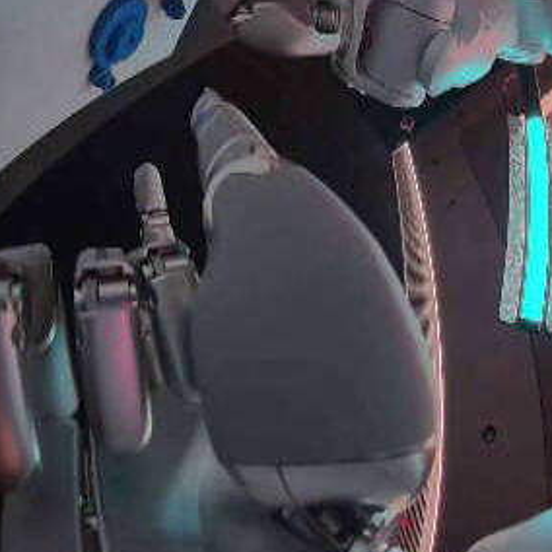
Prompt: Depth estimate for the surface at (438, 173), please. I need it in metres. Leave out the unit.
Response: 1.91

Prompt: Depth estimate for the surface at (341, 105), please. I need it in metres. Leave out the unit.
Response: 1.85

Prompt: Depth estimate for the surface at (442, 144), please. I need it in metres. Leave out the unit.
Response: 2.00

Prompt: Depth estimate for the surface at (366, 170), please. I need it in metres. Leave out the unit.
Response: 1.80

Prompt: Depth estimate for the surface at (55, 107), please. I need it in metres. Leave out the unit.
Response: 0.15

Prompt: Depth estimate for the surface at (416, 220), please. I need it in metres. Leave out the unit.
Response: 1.87

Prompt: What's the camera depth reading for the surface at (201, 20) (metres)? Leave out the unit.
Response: 0.31

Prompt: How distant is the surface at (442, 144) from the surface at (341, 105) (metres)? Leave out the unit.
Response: 1.01

